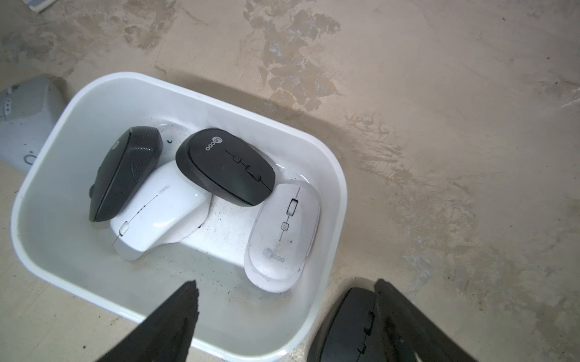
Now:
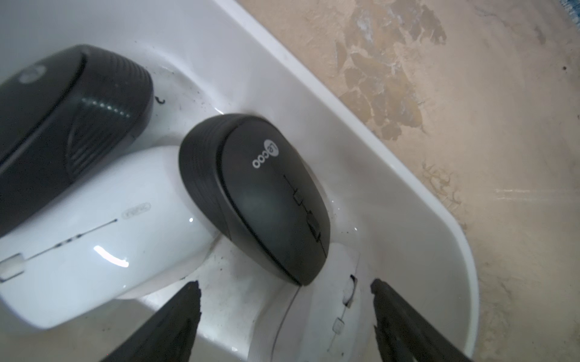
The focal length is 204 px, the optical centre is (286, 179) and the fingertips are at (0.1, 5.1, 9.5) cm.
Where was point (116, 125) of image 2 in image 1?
[146, 154]
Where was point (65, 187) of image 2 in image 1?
[135, 185]
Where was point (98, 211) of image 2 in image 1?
[149, 194]
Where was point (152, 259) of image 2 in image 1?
[175, 209]
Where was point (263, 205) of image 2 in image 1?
[217, 167]
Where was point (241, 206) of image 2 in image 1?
[205, 171]
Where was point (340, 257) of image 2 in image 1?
[284, 190]
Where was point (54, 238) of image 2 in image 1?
[136, 210]
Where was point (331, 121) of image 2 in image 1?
[241, 118]
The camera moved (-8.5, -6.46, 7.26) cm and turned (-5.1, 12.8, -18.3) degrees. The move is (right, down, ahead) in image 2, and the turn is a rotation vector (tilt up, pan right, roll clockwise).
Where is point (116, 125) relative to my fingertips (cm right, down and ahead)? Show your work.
Same point in image 1: (146, 154)
Lens distortion: small
Without the rotation = (146, 154) rotated by (5.1, -12.8, 18.3) degrees = (84, 67)
Disparity in y = 67 − 125 = -58 px
Pixels from centre = 67 − 179 = -112 px
Depth = (focal length × move down − pixels from centre × move ahead) / disparity = (204 × (-6.46) − (-112) × 7.26) / (-58) = (-1317.84 − (-813.12)) / (-58) = -504.72 / (-58) = 8.7 cm
Right of the camera ≈ -7.3 cm
Down from the camera ≈ -2.1 cm
From the fingertips = (right, down, depth) − fingertips = (-7.3, -2.1, 8.7) − (0.1, 5.1, 9.5) = (-7.4, -7.2, -0.8) cm
Between the fingers? no
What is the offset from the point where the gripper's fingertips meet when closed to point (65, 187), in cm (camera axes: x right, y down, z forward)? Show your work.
Same point in image 1: (135, 185)
Lens distortion: small
Without the rotation = (135, 185) rotated by (5.1, -12.8, 18.3) degrees = (58, 98)
Disparity in y = 98 − 187 = -89 px
Pixels from centre = 98 − 179 = -81 px
Depth = (focal length × move down − pixels from centre × move ahead) / disparity = (204 × (-6.46) − (-81) × 7.26) / (-89) = (-1317.84 − (-588.06)) / (-89) = -729.78 / (-89) = 8.2 cm
Right of the camera = (x − centre x) × depth / focal length = (65 − 286) × 8.2 / 204 = -8.9 cm
Down from the camera = (y − centre y) × depth / focal length = (187 − 179) × 8.2 / 204 = 0.3 cm
From the fingertips = (right, down, depth) − fingertips = (-8.9, 0.3, 8.2) − (0.1, 5.1, 9.5) = (-9.0, -4.8, -1.3) cm
Between the fingers? no
